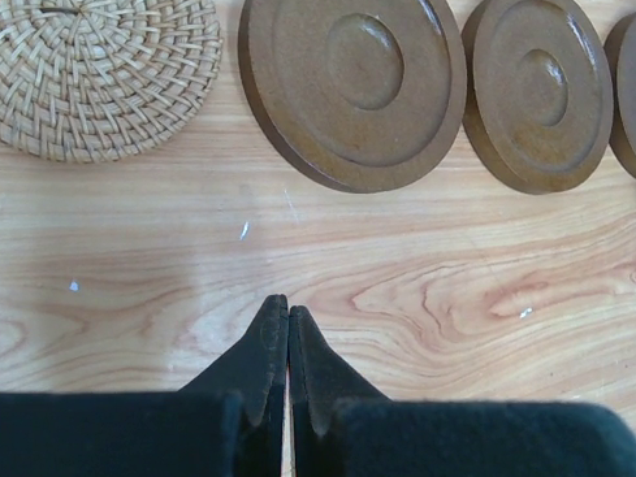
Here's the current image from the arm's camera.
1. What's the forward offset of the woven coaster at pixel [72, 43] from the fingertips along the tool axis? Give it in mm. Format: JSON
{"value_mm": 75}
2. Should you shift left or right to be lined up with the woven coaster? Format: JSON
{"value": "left"}
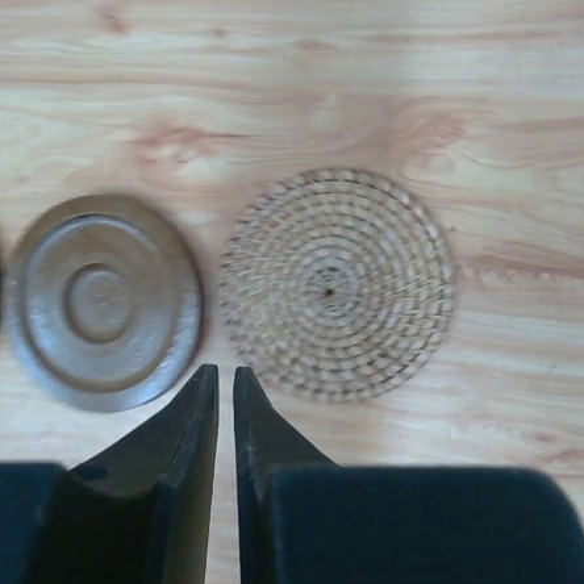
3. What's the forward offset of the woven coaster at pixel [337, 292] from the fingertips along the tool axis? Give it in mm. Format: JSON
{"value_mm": 77}
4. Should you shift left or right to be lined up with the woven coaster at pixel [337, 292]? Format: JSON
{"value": "right"}
